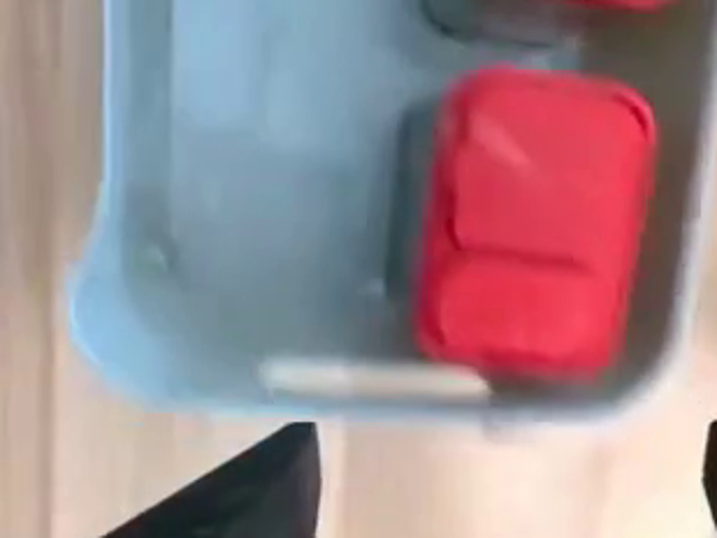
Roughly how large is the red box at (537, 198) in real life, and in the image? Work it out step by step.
Physical size ≈ 6.6 cm
Endpoints: (514, 373), (555, 72)
Size in pixels = √((555 - 514)² + (373 - 72)²) = 304 px
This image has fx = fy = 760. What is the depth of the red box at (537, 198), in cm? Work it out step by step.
Distance = focal length × physical size / size in pixels = 760 × 6.6 / 304 = 16.5 cm
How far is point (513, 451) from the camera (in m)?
0.269
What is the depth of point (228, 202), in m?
0.235
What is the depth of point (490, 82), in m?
0.160
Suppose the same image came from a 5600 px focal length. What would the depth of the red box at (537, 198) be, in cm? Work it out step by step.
Distance = focal length × physical size / size in pixels = 5600 × 6.6 / 304 = 121.6 cm
